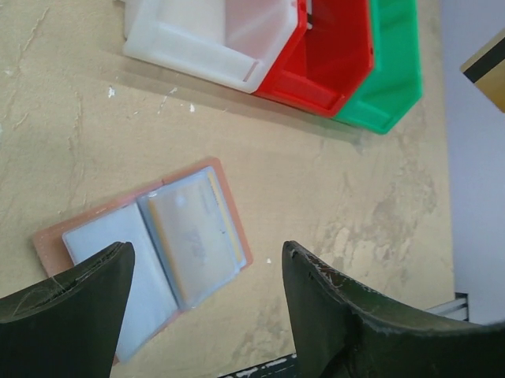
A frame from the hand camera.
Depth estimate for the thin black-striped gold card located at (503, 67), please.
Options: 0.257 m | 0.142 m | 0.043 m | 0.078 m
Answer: 0.257 m
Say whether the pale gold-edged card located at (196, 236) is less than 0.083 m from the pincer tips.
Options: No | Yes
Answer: No
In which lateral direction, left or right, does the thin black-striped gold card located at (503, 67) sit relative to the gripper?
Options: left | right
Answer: right
